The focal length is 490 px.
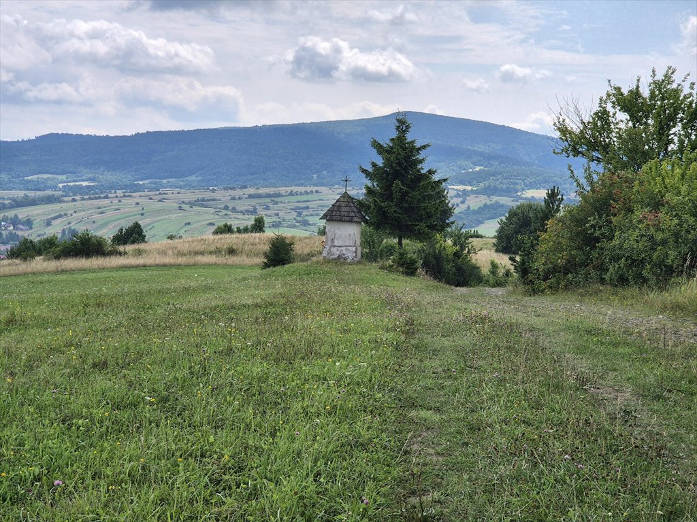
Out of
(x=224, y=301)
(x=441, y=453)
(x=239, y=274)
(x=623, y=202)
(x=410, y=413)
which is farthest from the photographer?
(x=239, y=274)

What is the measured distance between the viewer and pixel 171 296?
16203 millimetres

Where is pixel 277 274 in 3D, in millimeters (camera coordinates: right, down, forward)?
(-3812, 711, 26016)

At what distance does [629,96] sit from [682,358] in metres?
32.7

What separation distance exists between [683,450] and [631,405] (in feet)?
4.17

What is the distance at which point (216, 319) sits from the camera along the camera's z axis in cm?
1132

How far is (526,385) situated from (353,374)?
235cm

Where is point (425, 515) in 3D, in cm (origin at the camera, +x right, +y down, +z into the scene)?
(60, 199, 379)

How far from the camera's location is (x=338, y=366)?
7.29 m

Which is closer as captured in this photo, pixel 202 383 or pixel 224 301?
pixel 202 383

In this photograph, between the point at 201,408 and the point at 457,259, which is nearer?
the point at 201,408

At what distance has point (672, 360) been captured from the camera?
25.5 feet

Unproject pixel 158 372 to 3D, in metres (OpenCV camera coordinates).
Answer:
(-2.68, 1.57, 6.86)

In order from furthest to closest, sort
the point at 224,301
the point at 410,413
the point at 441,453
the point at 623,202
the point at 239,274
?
the point at 239,274, the point at 623,202, the point at 224,301, the point at 410,413, the point at 441,453

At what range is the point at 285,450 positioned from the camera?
468 centimetres

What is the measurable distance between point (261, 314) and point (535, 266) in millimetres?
14719

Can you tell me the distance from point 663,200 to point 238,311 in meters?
17.1

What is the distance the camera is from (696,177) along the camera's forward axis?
19594 mm

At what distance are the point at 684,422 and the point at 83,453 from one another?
6.37 meters

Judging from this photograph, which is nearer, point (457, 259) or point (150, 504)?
point (150, 504)

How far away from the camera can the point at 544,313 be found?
13352mm

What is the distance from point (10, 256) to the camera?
143ft

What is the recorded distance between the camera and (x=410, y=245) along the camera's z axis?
132 feet
